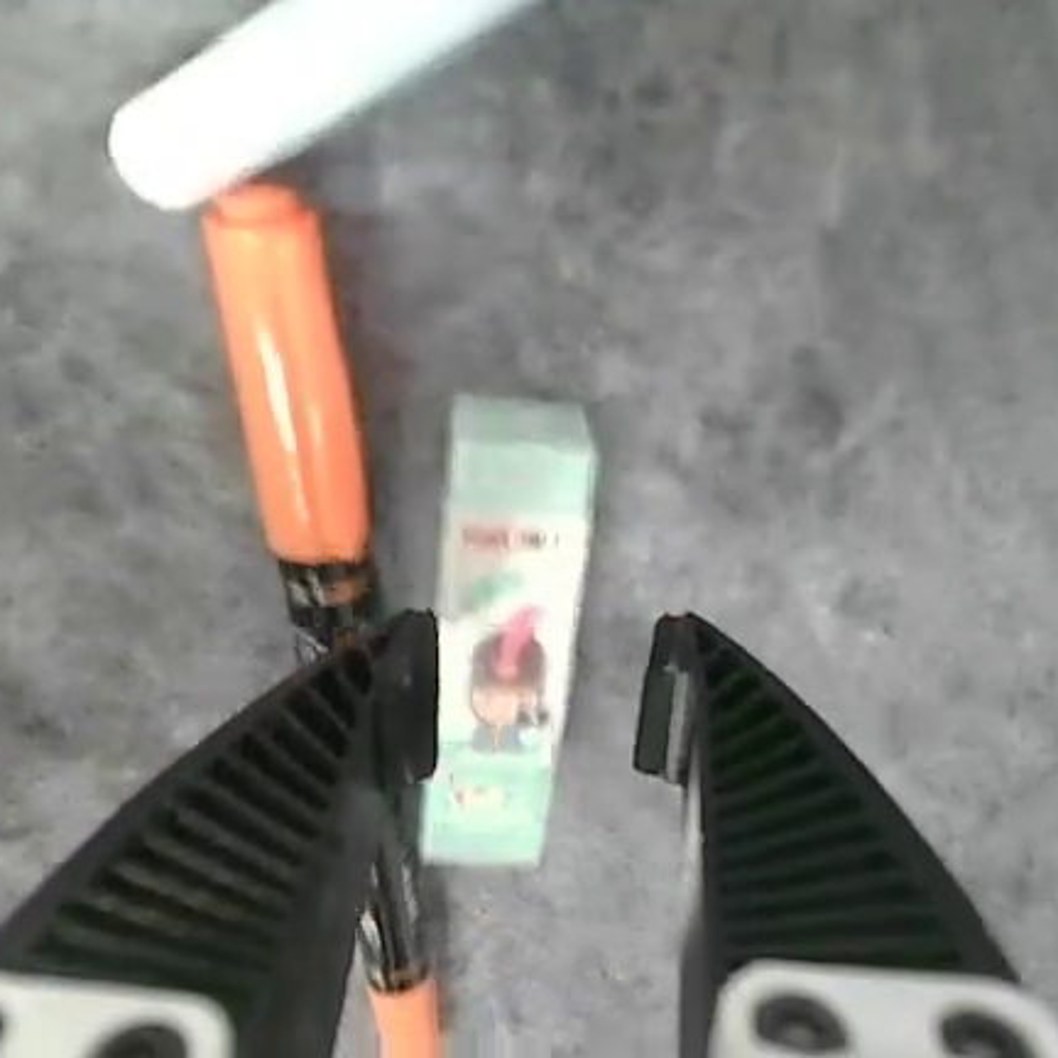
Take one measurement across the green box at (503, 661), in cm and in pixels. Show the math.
Physical size ≈ 6.3 cm
Endpoints: (485, 865), (527, 400)
Apparent size = √((527 − 485)² + (865 − 400)²) = 467 px
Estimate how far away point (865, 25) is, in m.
0.12
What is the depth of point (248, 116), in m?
0.12
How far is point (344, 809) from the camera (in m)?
0.10
